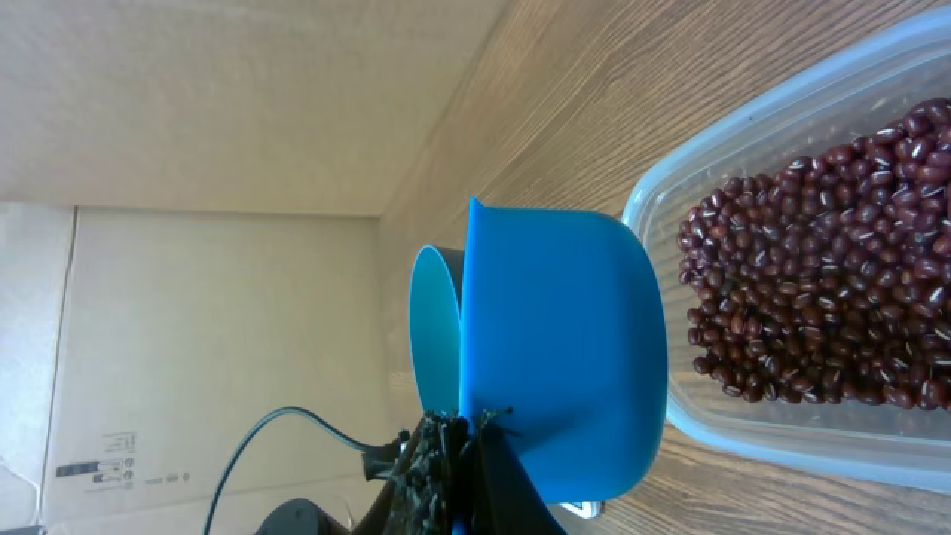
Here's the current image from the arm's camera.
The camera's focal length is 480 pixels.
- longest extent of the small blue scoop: 3 inches.
